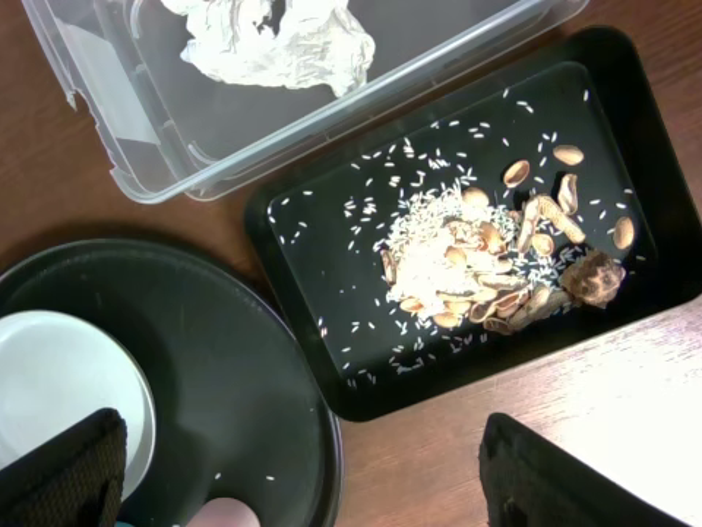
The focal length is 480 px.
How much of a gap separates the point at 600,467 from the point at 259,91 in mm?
387

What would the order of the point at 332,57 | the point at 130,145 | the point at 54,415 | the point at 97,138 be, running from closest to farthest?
1. the point at 130,145
2. the point at 332,57
3. the point at 97,138
4. the point at 54,415

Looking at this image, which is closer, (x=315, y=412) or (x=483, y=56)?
(x=483, y=56)

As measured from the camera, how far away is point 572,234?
1.169ft

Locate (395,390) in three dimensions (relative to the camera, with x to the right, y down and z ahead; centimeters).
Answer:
(3.4, 9.8, 37.4)

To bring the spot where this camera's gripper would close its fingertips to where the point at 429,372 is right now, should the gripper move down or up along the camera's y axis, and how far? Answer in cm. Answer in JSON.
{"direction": "down", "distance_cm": 5.0}

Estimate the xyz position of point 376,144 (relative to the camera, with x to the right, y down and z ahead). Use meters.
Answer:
(0.018, -0.088, 0.353)

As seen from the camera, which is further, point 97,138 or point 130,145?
point 97,138

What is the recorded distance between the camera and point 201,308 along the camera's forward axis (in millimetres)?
376

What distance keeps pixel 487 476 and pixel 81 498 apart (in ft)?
0.243

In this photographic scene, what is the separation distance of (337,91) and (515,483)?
0.301 metres

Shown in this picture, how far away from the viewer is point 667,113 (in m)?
0.346

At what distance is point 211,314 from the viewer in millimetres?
376

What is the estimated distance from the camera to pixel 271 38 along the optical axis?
33.7 centimetres

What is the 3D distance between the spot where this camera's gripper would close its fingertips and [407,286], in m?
0.277

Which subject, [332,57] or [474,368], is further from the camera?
[474,368]

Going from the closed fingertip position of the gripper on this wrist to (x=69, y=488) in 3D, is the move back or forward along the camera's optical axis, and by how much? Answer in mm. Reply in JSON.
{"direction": "back", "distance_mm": 25}

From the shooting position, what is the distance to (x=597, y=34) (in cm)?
31.8

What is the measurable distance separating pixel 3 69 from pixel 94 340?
0.237m

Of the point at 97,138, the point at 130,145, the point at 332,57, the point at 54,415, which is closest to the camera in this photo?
the point at 130,145

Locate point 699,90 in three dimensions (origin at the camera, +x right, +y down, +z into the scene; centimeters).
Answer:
(23.3, -11.7, 34.3)

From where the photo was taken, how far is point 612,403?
37.8 cm

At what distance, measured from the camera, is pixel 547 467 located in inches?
2.91

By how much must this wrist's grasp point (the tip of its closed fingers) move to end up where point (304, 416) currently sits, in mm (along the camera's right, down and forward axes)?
(-28, 90, 291)

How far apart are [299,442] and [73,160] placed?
0.298 meters

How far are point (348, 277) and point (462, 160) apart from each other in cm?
12.0

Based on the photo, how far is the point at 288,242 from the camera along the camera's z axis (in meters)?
0.368
